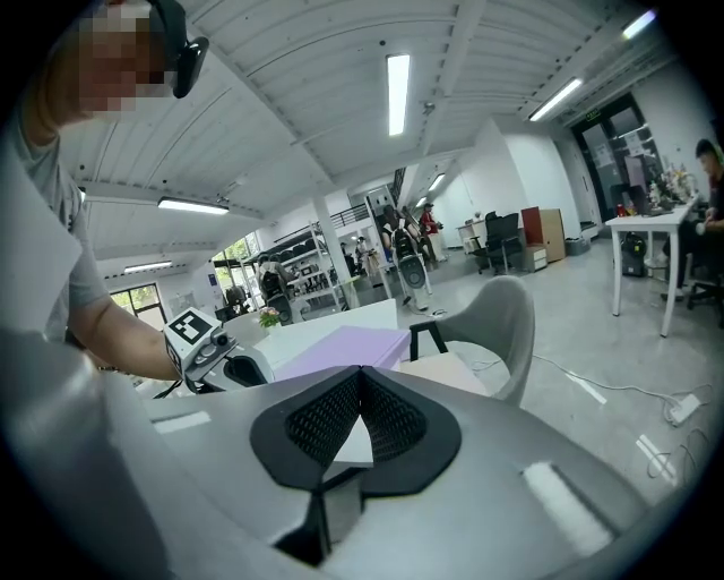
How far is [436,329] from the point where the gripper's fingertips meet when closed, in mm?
718

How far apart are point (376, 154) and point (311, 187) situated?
1.556 metres

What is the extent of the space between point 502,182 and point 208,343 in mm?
4245

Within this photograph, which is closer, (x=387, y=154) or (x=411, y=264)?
(x=411, y=264)

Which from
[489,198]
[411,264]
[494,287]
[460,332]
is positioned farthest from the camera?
[489,198]

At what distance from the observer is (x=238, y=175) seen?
209.4cm

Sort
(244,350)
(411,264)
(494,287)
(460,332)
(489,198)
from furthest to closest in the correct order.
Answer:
1. (489,198)
2. (411,264)
3. (460,332)
4. (494,287)
5. (244,350)

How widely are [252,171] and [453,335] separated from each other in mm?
2922

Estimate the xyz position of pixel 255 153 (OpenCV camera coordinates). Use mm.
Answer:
(-1538, -1830, 1833)

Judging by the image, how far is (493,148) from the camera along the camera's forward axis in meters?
2.286

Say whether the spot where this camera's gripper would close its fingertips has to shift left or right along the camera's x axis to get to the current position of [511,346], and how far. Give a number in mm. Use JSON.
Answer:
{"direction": "right", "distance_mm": 436}

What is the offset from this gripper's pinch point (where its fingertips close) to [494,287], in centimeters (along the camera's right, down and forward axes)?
(44.8, -3.8, 38.6)

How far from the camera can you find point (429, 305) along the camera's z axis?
2607 mm

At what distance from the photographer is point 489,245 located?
2608mm

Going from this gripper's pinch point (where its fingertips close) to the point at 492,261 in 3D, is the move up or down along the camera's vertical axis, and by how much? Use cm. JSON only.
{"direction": "up", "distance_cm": 44.5}

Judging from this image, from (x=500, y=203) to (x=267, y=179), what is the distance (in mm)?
4568

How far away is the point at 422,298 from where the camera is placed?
256.3cm

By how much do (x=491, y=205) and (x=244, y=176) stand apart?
466.0 centimetres

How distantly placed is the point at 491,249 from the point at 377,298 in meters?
2.462

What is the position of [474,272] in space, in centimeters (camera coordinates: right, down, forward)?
(237.6, -22.0, 328.9)

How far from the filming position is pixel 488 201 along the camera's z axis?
123.13 inches

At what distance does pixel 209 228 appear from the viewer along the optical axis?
122.30 inches

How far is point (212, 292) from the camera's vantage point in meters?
5.095

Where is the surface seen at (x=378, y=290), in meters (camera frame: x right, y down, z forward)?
(0.326, 0.173, 3.754)

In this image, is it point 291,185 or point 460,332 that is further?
point 291,185

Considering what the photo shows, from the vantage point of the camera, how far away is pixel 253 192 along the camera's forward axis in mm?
2749

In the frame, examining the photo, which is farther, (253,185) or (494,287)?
(253,185)
